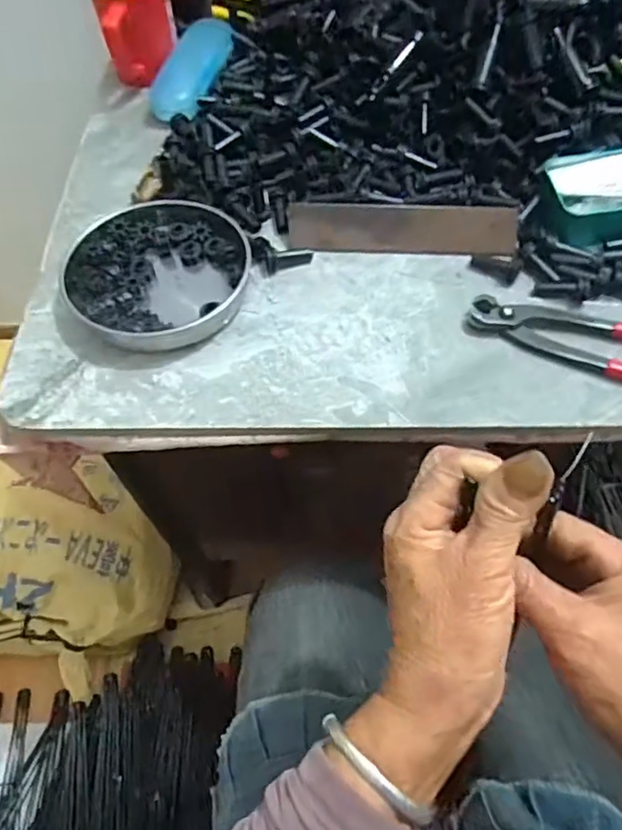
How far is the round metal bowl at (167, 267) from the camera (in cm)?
46.2
